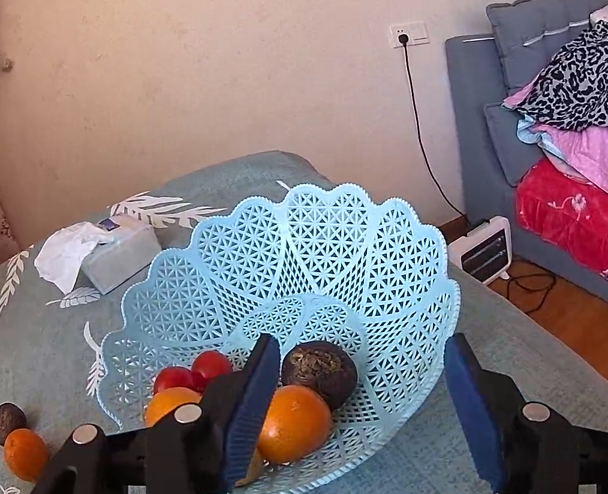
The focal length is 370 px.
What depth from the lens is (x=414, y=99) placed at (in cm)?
129.7

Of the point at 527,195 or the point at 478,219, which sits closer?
the point at 527,195

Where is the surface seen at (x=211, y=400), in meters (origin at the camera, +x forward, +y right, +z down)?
(0.085, -0.024, 0.038)

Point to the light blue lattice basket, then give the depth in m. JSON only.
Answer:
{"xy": [393, 277], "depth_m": 0.223}

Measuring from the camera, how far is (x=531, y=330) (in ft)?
0.601

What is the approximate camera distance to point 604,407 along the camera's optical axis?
124 mm

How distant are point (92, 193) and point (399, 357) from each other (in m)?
1.149

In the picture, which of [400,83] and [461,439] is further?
[400,83]

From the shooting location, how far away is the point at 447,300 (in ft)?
0.539

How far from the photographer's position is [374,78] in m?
1.216

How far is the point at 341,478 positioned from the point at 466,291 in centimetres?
14.7

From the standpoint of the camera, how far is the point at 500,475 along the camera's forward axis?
5.7 centimetres

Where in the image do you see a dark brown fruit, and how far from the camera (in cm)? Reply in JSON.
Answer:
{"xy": [321, 373], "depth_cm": 18.3}

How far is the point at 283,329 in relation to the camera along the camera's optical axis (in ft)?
0.807

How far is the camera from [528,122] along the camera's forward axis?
1.085 meters

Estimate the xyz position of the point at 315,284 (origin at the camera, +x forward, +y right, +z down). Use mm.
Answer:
(268, 8, 27)

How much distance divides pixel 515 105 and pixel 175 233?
1.248m

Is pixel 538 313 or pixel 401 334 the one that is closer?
pixel 401 334

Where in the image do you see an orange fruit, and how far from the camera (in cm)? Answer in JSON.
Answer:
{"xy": [297, 424], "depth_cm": 14.8}

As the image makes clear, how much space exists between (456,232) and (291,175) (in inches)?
49.40
